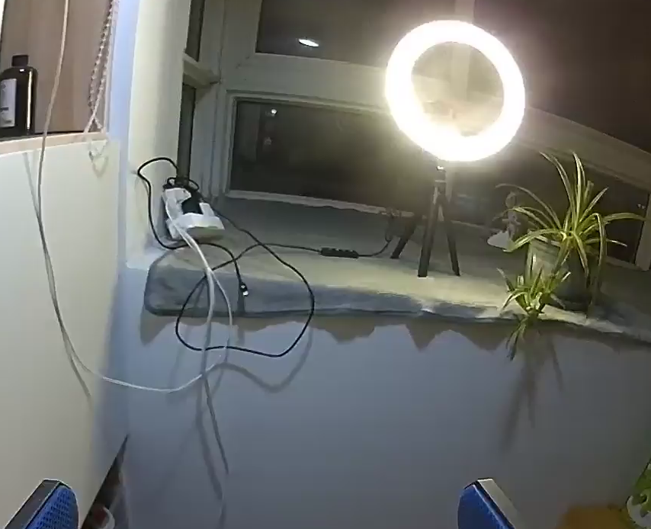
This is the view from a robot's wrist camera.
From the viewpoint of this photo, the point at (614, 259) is 153cm away.
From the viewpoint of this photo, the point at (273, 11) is 129cm away.
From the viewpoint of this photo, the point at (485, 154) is 81cm away.
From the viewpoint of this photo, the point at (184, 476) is 78cm away.
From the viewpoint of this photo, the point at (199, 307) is 69cm away.
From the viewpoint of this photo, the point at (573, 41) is 134cm away.
